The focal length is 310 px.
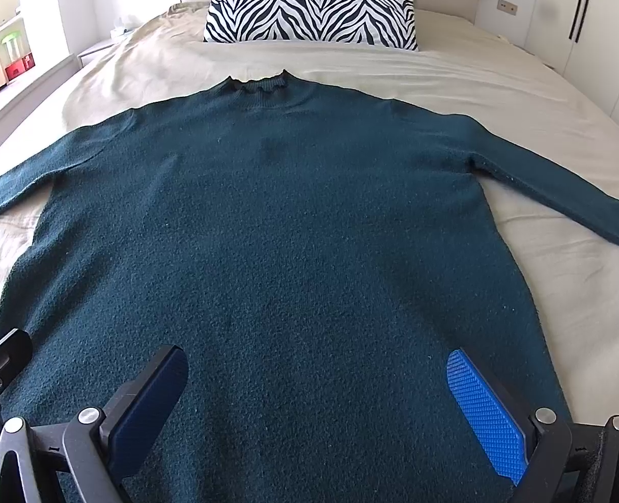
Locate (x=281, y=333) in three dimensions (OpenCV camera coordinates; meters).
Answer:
(-0.016, 0.045, 0.171)

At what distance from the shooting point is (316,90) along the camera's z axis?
1.285 ft

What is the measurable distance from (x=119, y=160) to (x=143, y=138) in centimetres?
4.4

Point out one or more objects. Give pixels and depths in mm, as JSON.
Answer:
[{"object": "zebra-print pillow", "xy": [311, 6], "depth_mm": 580}, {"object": "bed", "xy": [504, 82], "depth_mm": 519}]

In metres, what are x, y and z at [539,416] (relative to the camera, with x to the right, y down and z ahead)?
(0.060, 0.043, 0.057)

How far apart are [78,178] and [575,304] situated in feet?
1.569

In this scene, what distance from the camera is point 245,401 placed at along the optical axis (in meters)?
0.146

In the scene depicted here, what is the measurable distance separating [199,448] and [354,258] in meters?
0.148

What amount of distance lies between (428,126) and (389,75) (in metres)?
0.205

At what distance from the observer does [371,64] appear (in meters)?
0.503

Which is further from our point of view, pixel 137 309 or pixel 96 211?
pixel 96 211

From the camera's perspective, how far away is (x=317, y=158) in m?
0.280

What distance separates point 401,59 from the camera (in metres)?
0.551

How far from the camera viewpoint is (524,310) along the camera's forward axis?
0.603ft

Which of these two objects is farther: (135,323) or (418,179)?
(418,179)

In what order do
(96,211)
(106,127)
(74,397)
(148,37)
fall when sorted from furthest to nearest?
(148,37) > (106,127) > (96,211) > (74,397)

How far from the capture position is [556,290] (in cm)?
19.5

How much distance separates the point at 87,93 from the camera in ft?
1.452
